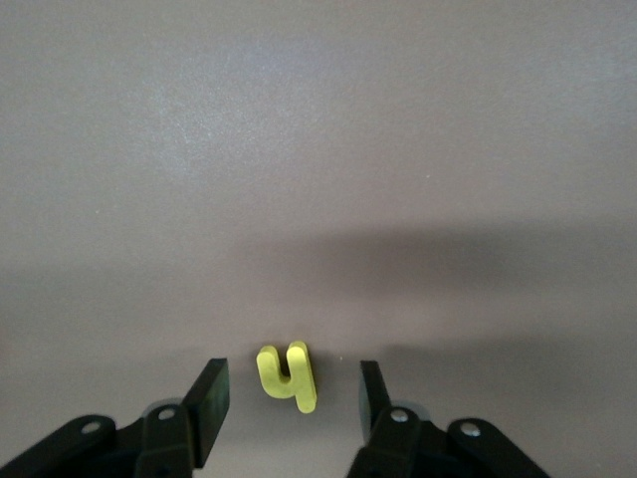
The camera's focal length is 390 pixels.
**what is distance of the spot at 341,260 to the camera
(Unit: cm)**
17.8 centimeters

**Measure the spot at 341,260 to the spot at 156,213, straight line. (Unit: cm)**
9.0 centimeters

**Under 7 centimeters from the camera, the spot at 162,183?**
no

